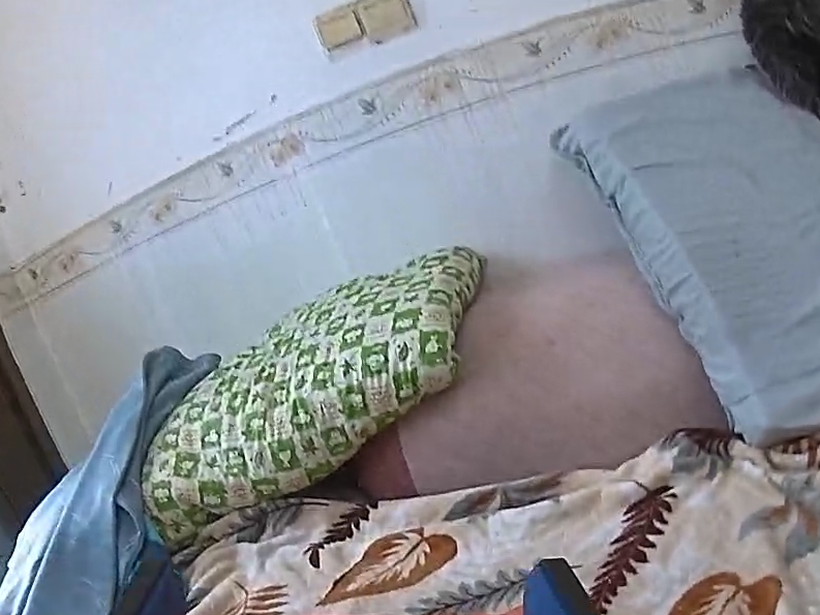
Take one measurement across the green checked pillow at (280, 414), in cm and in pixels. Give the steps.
Physical size: about 63.5 cm
Endpoints: (148, 512), (482, 265)
Size in pixels = sqrt((482 - 148)^2 + (512 - 265)^2) = 415 px
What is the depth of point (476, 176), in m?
1.012
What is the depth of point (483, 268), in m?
1.047
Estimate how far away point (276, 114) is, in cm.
107.5
